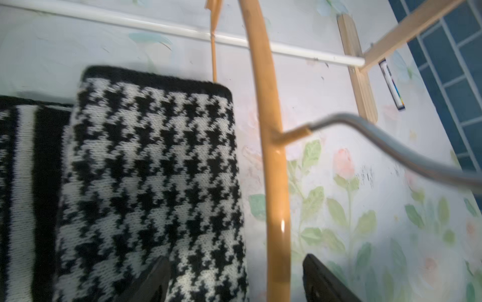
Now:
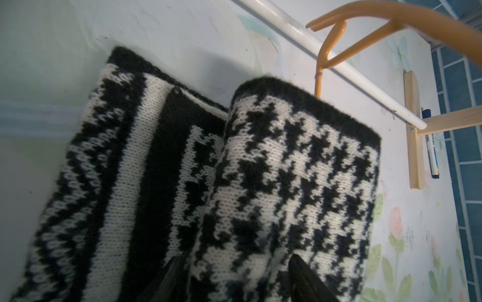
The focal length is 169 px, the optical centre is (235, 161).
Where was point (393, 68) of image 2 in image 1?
[320, 18]
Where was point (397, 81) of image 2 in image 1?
[328, 29]
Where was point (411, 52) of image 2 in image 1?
out of view
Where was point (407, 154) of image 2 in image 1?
[352, 95]
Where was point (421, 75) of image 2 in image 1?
[366, 11]
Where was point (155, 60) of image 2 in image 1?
[62, 89]
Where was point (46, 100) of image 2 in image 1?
out of view
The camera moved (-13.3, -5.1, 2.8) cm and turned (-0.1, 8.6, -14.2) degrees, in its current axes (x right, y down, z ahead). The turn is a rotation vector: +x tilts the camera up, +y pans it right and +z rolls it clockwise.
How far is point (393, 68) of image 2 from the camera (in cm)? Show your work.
In image 1: (320, 18)
Lens distortion: small, but non-square pixels can throw off triangulation
Depth by eye ≈ 33.2 cm
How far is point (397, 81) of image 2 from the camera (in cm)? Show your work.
In image 1: (328, 29)
Lens distortion: small, but non-square pixels can throw off triangulation
Depth by eye ≈ 33.4 cm
